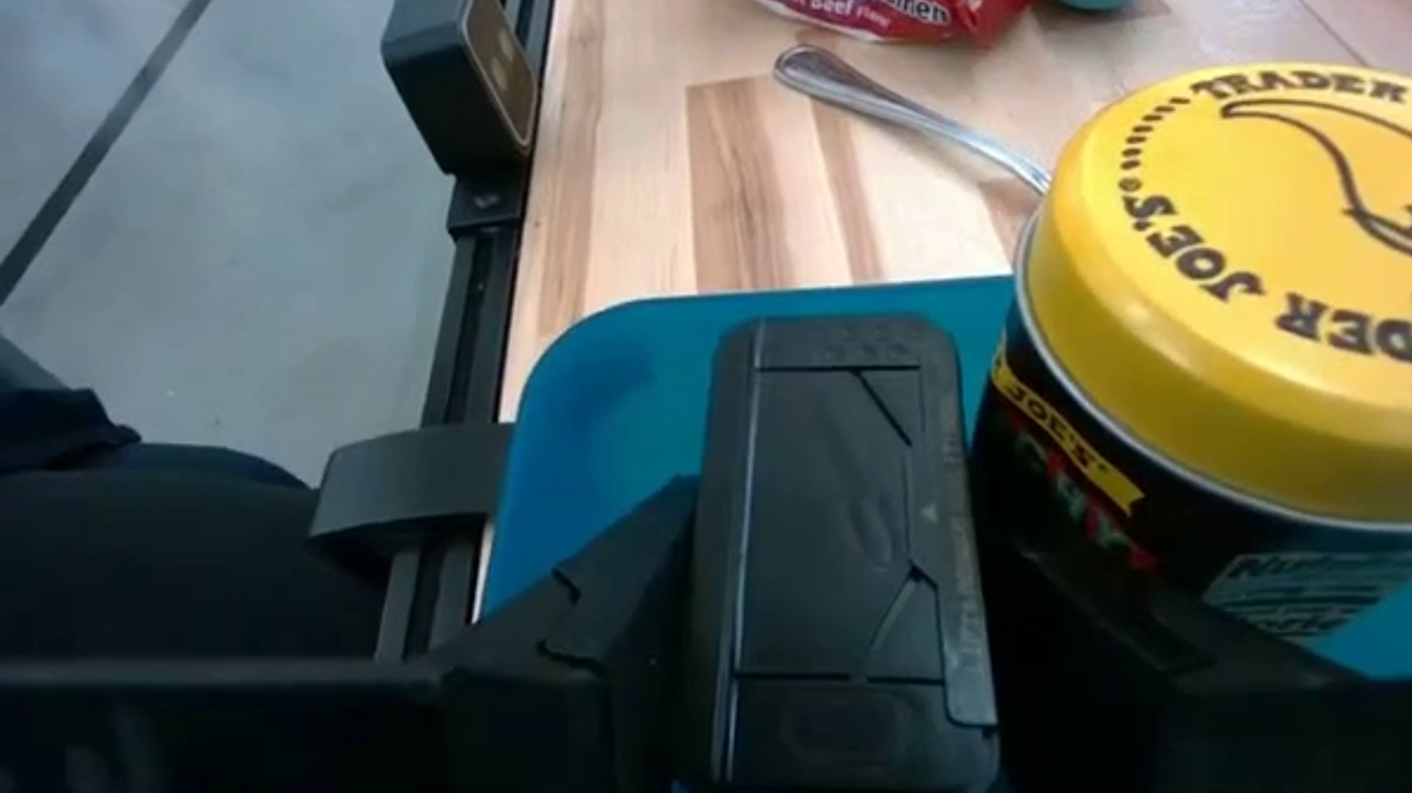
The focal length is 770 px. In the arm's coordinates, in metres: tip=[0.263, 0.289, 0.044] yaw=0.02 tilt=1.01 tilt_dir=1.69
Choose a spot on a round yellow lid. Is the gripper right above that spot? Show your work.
Round yellow lid: at (1266, 270)
Where the gripper would land: (830, 510)
Gap right in the picture ≈ 0.037 m
Gap up in the picture ≈ -0.008 m (as if seen from straight overhead; perspective puts the point's pixel above the landing spot)
Picture right, in the arm's axes = (cos(yaw), sin(yaw)) = (cos(0.02), sin(0.02)) = (1.000, 0.020)
Picture up, in the arm's axes = (-sin(yaw), cos(yaw)) = (-0.020, 1.000)
Move = gap right · picture right + gap up · picture up = 0.037 · (1.000, 0.020) + (-0.008) · (-0.020, 1.000) = (0.037, -0.007) m
Target = tip + move = (0.263, 0.289) + (0.037, -0.007) = (0.300, 0.282) m
Length of the move = √(0.037² + (-0.007)²) = 0.038 m
Lined up (within 0.02 m)? 0.038 ≥ 0.02, so no
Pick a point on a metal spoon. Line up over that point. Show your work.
Metal spoon: at (811, 69)
Where the gripper would land: (830, 510)
Gap right in the picture ≈ 0.000 m
Gap up in the picture ≈ 0.203 m
Picture right, in the arm's axes = (cos(yaw), sin(yaw)) = (cos(0.02), sin(0.02)) = (1.000, 0.020)
Picture up, in the arm's axes = (-sin(yaw), cos(yaw)) = (-0.020, 1.000)
Move = gap right · picture right + gap up · picture up = 0.000 · (1.000, 0.020) + 0.203 · (-0.020, 1.000) = (-0.004, 0.203) m
Target = tip + move = (0.263, 0.289) + (-0.004, 0.203) = (0.259, 0.492) m
Length of the move = √((-0.004)² + 0.203²) = 0.203 m
Lined up before the move (within 0.02 m)? 0.203 ≥ 0.02, so no
